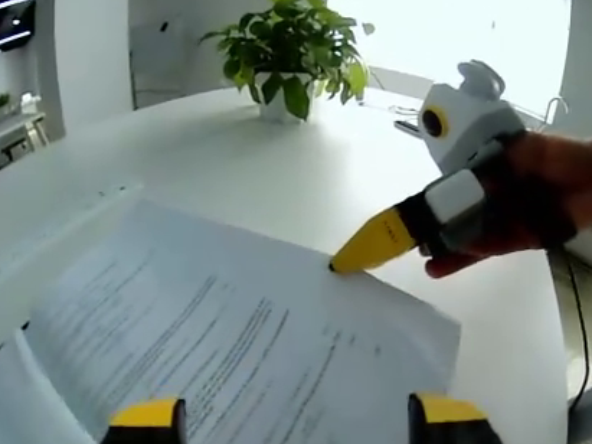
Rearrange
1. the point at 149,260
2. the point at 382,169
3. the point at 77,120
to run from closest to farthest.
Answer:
the point at 149,260, the point at 382,169, the point at 77,120

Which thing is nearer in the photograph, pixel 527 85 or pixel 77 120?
pixel 527 85

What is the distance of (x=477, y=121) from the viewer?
0.17m

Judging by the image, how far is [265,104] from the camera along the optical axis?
2.192ft

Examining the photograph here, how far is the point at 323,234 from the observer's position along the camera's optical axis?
326 millimetres

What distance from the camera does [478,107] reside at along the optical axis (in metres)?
0.17

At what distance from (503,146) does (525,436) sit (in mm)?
208

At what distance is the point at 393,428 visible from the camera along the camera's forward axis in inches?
5.51

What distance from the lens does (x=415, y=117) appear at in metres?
1.00

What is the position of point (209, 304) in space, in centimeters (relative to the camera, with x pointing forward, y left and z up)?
(21.7, 6.6, -6.1)

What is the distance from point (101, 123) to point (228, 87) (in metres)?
1.99

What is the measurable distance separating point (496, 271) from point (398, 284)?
0.455ft

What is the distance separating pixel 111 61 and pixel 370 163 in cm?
273.5

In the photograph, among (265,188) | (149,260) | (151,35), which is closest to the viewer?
(149,260)

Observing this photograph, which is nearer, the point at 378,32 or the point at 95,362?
the point at 95,362

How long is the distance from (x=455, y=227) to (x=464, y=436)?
122 millimetres

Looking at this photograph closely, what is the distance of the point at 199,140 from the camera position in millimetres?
592

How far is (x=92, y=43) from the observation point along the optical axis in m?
1.82

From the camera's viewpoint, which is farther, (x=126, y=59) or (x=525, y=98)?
(x=126, y=59)

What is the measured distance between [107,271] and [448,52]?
2.37 metres

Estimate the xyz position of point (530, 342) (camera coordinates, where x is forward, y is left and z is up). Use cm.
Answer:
(20.5, -22.2, -10.4)

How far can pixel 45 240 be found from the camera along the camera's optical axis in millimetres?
291

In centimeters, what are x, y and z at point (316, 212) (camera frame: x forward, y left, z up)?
(36.3, -2.4, 1.1)
